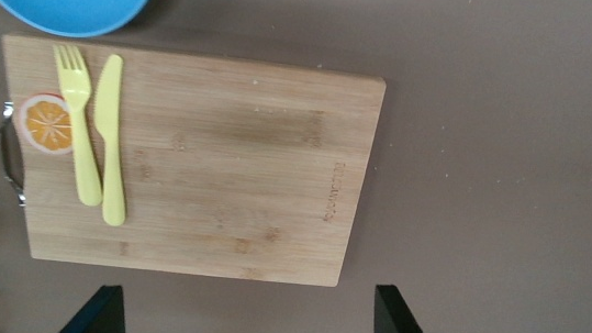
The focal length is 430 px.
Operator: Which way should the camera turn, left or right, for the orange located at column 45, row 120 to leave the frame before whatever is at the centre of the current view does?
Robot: right
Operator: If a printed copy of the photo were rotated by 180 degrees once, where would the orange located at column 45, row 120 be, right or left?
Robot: right
